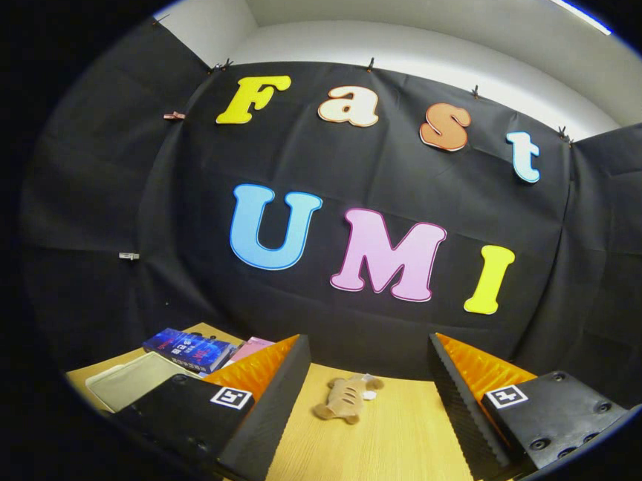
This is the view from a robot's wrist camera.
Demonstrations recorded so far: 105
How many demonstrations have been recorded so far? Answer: 105 demonstrations
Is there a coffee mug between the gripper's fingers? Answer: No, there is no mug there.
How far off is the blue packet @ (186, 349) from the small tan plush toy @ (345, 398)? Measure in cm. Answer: My estimate is 48.7 cm.
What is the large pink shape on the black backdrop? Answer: The letter M
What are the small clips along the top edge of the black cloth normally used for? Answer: Holding fabric in place
